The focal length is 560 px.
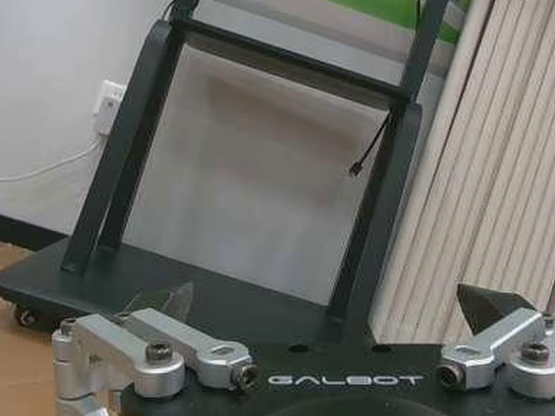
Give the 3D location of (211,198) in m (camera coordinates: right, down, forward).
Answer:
(-0.155, -0.023, 1.336)

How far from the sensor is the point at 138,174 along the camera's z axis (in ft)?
3.965

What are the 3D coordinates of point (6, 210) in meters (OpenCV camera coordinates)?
(-0.631, 0.004, 1.328)

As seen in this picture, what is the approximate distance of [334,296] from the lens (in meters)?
1.242

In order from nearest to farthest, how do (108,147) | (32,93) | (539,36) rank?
(108,147) < (539,36) < (32,93)

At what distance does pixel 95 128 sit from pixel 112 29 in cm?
23.3

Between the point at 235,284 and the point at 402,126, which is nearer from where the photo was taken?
the point at 402,126

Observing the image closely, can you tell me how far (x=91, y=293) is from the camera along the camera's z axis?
96.5cm

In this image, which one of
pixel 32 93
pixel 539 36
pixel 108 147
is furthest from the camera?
pixel 32 93

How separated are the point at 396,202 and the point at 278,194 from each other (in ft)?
1.184

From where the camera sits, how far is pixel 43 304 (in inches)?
35.37

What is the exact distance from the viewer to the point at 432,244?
1214 mm

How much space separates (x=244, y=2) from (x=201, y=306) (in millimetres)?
698

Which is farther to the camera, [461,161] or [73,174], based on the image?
[73,174]

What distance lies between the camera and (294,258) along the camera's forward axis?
4.464 ft

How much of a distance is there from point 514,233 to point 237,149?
0.651 m

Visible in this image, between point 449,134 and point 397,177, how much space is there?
9.21 inches

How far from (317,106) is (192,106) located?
0.958 feet

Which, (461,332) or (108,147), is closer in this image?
(108,147)

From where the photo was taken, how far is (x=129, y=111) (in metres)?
1.043

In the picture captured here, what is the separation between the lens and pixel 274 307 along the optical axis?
1190 mm

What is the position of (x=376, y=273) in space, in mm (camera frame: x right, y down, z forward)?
(183, 120, 1042)

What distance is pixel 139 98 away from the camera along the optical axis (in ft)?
3.432
